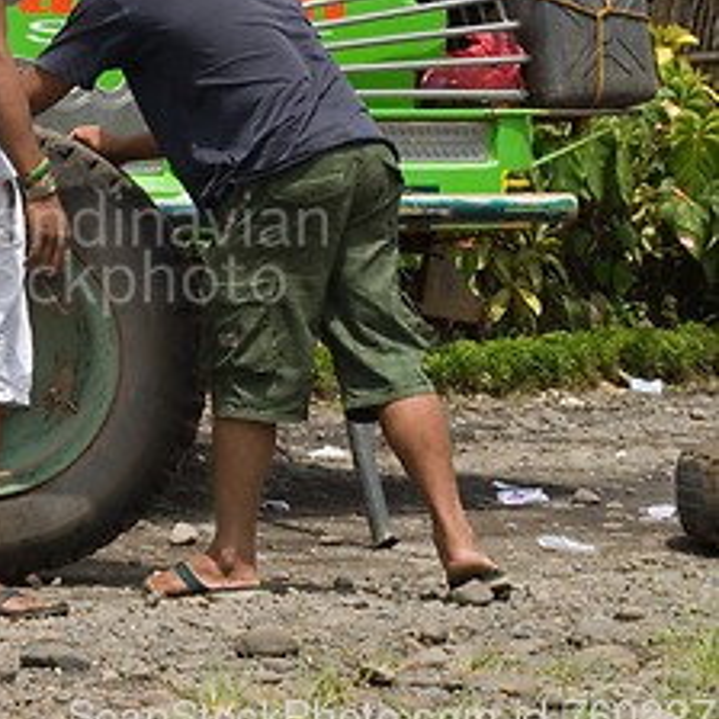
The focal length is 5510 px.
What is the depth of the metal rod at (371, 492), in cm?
1386.7
